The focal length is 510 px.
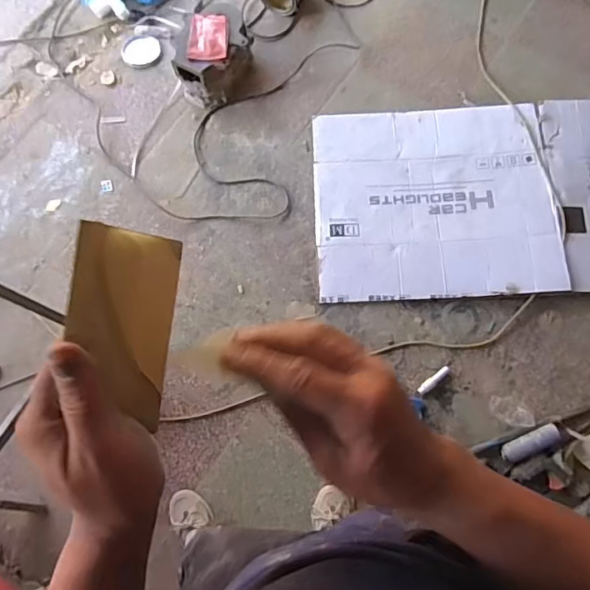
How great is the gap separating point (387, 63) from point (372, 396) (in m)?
1.781

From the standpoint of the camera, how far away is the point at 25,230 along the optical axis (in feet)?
5.575

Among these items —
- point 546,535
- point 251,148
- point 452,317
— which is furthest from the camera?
point 251,148

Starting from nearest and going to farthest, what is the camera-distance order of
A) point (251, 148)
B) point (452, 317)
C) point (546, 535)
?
point (546, 535) < point (452, 317) < point (251, 148)

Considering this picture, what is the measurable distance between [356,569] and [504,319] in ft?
4.396

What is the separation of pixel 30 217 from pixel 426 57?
4.919 feet

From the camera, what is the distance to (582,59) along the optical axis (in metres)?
1.818

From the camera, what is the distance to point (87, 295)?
303 millimetres

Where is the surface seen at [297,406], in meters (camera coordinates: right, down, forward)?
(0.001, 0.071, 0.325)

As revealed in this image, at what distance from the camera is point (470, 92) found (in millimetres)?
1791

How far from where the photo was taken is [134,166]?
5.774 feet

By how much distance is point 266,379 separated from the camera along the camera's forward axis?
0.319m

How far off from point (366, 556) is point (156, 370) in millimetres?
213

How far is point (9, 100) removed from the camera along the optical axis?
184.3cm

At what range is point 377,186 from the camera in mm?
1689

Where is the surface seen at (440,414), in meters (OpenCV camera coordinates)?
(0.426, 0.350, 1.498)

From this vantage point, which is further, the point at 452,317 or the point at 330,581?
the point at 452,317

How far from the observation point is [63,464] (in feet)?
0.947

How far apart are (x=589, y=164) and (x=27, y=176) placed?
1886mm

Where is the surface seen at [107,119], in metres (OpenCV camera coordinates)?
(-0.661, -0.620, 1.807)

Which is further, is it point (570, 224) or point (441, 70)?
point (441, 70)

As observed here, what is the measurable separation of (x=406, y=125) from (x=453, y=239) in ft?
1.446
